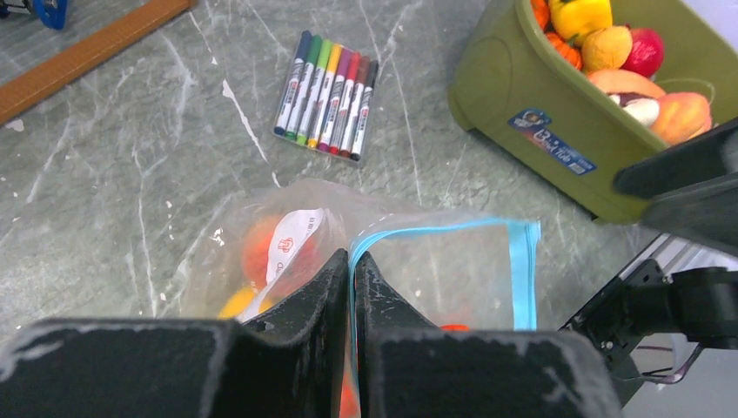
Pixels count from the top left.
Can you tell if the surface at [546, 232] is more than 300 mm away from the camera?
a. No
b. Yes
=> b.
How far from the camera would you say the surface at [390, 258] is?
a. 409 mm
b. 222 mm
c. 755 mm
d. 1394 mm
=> a.
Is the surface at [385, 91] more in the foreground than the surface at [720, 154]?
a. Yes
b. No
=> b.
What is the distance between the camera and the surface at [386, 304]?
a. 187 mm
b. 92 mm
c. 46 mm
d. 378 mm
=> b.
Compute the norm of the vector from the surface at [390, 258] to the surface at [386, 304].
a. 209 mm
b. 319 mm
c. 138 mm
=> b.
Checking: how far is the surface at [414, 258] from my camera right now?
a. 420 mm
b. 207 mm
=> a.
